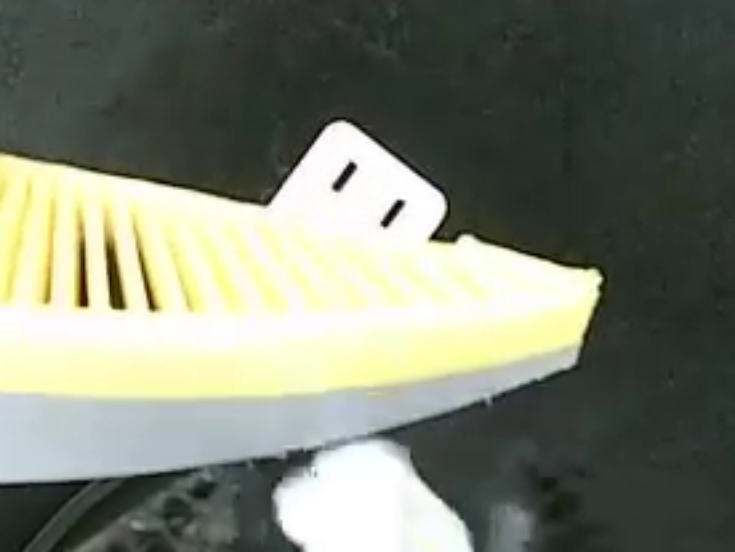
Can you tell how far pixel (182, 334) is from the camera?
4.2 in from the camera.
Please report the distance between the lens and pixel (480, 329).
The depth is 4.7 in.
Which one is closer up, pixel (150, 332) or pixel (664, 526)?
Pixel (150, 332) is closer to the camera.
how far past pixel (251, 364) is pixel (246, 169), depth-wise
Just about 6.0 in.
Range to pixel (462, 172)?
Approximately 10.4 in.
